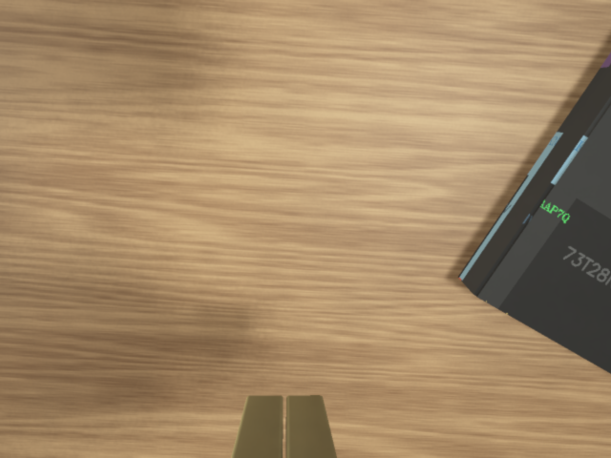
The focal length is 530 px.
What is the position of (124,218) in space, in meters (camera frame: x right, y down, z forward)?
(-0.058, -0.003, 0.170)

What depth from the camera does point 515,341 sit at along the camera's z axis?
18.1cm

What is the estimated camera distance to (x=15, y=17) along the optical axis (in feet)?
0.51

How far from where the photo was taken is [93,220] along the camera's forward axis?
0.557ft

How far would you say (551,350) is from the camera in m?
0.18

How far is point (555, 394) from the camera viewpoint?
7.30 inches

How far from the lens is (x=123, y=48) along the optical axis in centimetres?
15.7

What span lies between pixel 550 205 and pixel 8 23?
0.547 feet

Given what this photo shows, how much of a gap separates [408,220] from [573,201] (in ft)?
0.16

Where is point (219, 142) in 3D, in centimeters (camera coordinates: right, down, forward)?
(-2.7, -2.7, 16.4)

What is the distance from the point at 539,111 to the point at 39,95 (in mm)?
153

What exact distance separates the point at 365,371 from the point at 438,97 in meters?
0.09

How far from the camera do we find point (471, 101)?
0.530 ft

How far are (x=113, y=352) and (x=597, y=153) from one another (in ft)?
0.54

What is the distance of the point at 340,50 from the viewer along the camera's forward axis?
158 mm

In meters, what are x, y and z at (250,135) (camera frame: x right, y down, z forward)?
(-0.017, -0.029, 0.164)

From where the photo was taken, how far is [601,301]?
0.521 ft
